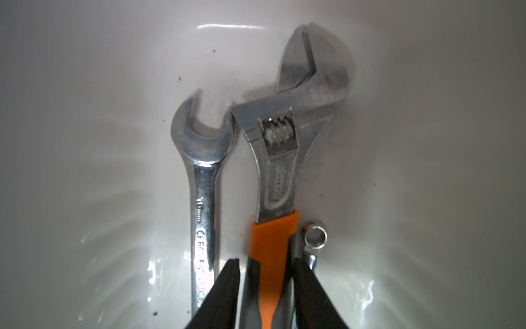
does the gripper need to shift left to line up with the plain steel wrench located at 204,199
Format: JSON

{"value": true}

Camera view: the smaller wrench located at 315,236 left or right of the gripper? Format: JSON

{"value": "right"}

Estimate the distance from the camera to the adjustable wrench located at 280,173. Give it in inches. Format: JSON

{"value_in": 3.6}

How far must you still advance to be level with the plain steel wrench located at 204,199 (inches)? Format: JSON

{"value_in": 0.8}

Could you tell me how far to the left or right the adjustable wrench located at 280,173 is from the fingers (inches)? Format: JSON Count left as positive.

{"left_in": -0.3}

How far does the arm still need to advance before the fingertips are even with the smaller wrench located at 315,236 (inches)? Format: JSON

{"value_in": 0.6}

